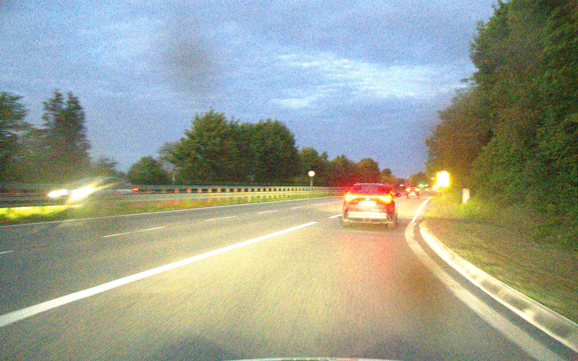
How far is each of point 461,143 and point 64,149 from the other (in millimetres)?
38836

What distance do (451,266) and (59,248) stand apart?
786cm

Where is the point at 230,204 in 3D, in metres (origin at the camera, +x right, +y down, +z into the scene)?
(-3.80, 1.52, 29.12)

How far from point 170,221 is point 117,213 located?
12.7 ft

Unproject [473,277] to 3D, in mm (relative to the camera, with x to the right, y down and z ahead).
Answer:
(2990, 1588, 8064)

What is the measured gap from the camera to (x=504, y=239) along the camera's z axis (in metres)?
13.3

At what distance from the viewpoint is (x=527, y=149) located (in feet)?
63.8

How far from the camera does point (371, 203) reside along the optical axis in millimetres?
16249

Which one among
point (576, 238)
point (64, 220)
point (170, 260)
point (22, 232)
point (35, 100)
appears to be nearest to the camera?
point (170, 260)

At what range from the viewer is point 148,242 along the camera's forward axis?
11412 mm

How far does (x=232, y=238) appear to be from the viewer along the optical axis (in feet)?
41.6

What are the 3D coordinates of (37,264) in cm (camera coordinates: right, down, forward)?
(-429, 139, 812)

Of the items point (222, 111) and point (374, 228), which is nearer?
point (374, 228)

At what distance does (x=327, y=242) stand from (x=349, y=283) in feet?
16.7

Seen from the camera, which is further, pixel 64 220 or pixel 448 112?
pixel 448 112

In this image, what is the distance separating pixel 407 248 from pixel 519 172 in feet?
44.3

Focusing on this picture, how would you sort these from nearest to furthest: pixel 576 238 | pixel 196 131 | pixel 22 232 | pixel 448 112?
pixel 22 232 → pixel 576 238 → pixel 448 112 → pixel 196 131

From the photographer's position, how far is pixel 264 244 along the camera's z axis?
38.6 feet

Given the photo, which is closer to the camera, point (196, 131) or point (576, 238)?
point (576, 238)

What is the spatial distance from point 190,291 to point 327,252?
14.6ft

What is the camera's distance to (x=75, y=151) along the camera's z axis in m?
50.4

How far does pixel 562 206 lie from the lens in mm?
17429

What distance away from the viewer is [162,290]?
6.56 m
